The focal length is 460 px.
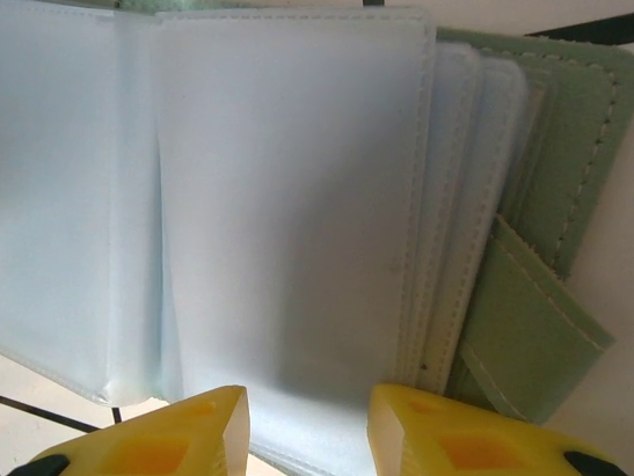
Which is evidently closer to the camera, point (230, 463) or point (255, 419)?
point (230, 463)

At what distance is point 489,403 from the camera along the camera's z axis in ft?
0.266

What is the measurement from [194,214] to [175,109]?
0.82 inches

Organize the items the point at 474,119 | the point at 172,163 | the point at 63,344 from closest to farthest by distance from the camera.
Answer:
the point at 474,119 → the point at 172,163 → the point at 63,344

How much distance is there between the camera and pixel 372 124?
0.071 meters

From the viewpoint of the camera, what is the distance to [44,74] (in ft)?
0.325

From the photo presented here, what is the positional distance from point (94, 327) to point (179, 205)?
0.047 m

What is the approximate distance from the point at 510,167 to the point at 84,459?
7.5 centimetres

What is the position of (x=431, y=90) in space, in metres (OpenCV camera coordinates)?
(0.017, -0.021, 0.067)

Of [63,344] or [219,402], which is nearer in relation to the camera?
[219,402]

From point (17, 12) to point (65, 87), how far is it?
2.0 cm

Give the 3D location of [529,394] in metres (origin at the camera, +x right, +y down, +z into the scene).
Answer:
(0.034, 0.025, 0.075)

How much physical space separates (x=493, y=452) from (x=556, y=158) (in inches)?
1.82

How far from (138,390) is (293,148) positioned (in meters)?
0.081

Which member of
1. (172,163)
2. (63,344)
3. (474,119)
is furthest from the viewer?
(63,344)

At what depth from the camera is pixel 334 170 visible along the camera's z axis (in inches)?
2.99

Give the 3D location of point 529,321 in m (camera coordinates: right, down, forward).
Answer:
(0.033, 0.013, 0.072)

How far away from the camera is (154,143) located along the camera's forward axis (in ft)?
0.307

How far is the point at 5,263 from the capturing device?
12.2 cm

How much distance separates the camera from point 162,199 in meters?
0.097

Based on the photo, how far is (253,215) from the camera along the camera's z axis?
0.280 feet

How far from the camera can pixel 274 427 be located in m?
0.103
